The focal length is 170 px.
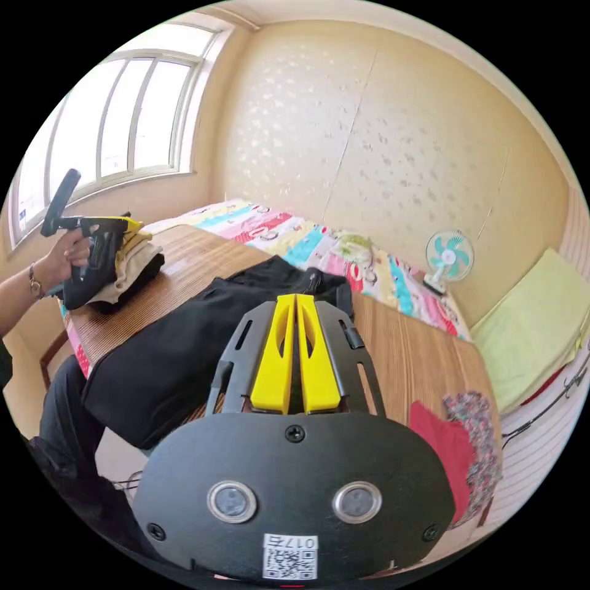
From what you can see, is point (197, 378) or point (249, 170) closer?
point (197, 378)

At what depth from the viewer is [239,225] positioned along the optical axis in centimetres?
117.8

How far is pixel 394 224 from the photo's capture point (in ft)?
4.316

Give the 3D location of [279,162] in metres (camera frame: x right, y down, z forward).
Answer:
(-0.167, -1.377, 1.380)

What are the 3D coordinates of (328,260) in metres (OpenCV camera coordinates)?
(0.208, -0.268, 1.079)

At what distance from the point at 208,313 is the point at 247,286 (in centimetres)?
22.1

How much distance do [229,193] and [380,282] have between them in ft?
6.231

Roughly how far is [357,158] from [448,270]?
3.946 ft

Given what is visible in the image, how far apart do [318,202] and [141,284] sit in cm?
154.3

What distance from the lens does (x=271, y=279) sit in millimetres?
744

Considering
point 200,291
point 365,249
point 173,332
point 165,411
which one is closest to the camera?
point 165,411

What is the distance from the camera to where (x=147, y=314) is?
46.3 cm

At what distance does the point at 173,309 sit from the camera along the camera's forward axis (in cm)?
51.3

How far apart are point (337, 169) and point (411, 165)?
25.78 inches

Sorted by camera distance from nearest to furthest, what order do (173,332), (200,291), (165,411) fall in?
(165,411), (173,332), (200,291)

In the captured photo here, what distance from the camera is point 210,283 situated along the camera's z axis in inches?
25.34

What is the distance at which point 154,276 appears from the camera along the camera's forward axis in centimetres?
59.2

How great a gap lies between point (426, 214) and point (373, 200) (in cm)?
49.7

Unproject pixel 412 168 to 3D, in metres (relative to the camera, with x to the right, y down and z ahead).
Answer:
(0.966, -1.100, 0.971)

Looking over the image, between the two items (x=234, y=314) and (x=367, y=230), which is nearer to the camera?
(x=234, y=314)

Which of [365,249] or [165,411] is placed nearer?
[165,411]

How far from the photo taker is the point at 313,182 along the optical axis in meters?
1.395

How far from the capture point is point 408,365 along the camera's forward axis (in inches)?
21.67
